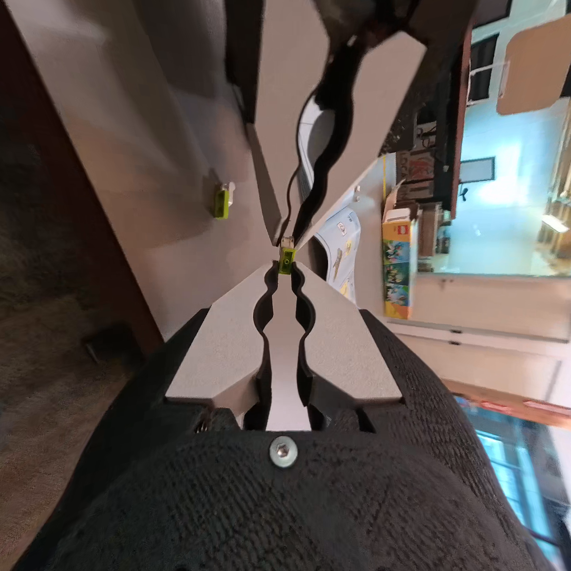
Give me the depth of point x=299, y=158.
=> I'd say 10.9cm.
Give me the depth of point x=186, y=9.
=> I'd say 12.3cm.
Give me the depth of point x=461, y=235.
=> I'd say 347.6cm.
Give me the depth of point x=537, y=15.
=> I'd say 234.8cm.
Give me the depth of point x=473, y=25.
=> I'd say 179.0cm.
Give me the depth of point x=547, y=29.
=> I'd say 103.6cm.
